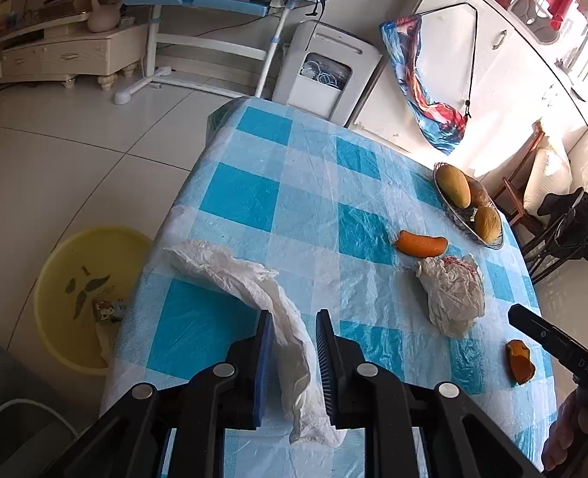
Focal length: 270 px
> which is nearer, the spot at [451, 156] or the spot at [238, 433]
The spot at [238, 433] is nearer.
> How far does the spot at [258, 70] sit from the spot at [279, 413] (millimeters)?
Just about 1455 millimetres.
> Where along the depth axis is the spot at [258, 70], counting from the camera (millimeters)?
1198 millimetres, roughly.
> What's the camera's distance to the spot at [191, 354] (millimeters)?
Maybe 130 millimetres.
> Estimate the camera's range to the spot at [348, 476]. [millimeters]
Approximately 112 millimetres.
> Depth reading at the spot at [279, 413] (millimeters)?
Maybe 127 millimetres.
